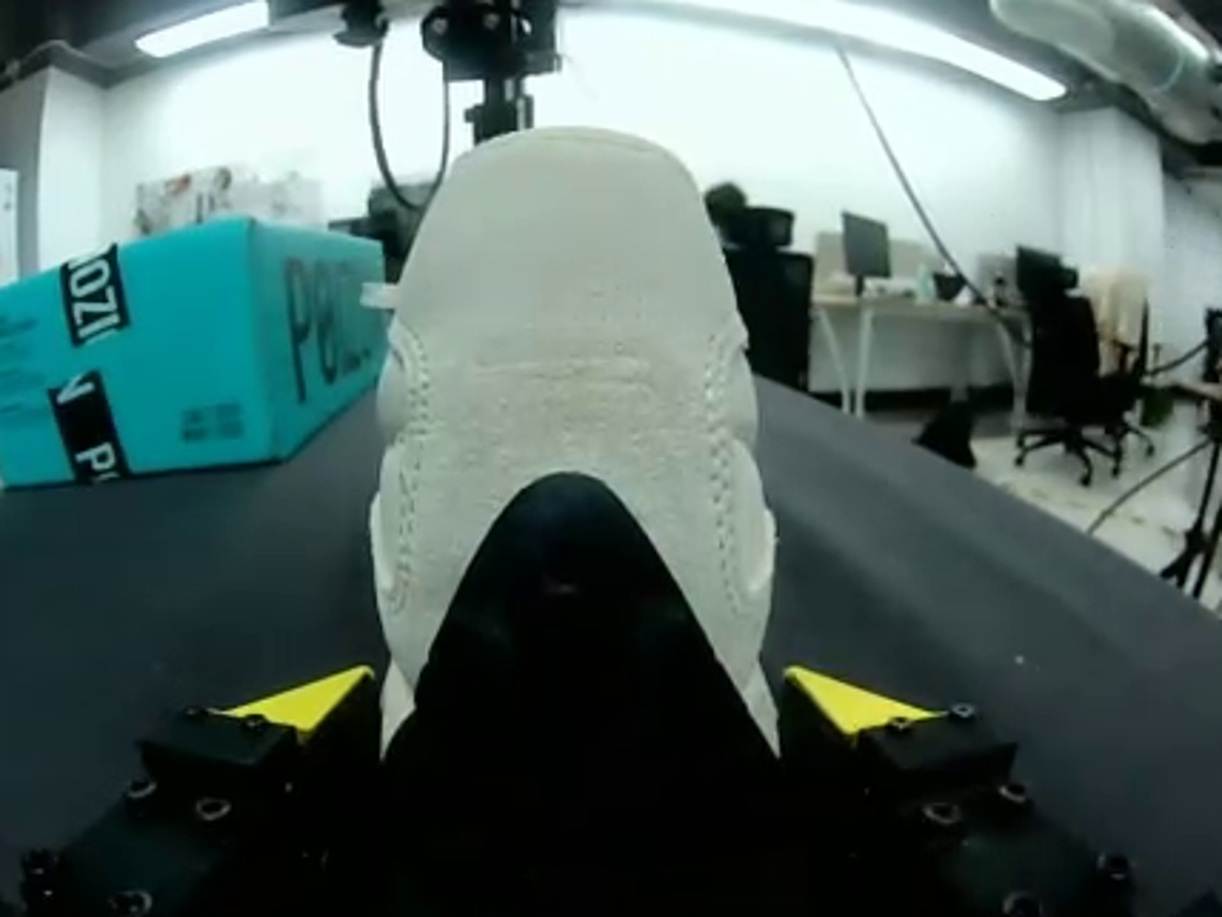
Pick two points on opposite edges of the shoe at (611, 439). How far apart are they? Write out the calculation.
Actual size ≈ 6.0 cm
Edges: (386, 439), (752, 439)
Apparent size = 752 - 386 = 366 px
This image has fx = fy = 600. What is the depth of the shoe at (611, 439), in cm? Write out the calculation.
Distance = focal length · actual size / apparent size = 600 · 6.0 / 366 = 9.8 cm
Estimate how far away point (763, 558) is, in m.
0.096
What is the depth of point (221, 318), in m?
0.314
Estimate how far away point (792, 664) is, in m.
0.150
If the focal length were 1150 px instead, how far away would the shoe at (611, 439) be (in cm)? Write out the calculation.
Distance = focal length · actual size / apparent size = 1150 · 6.0 / 366 = 18.9 cm
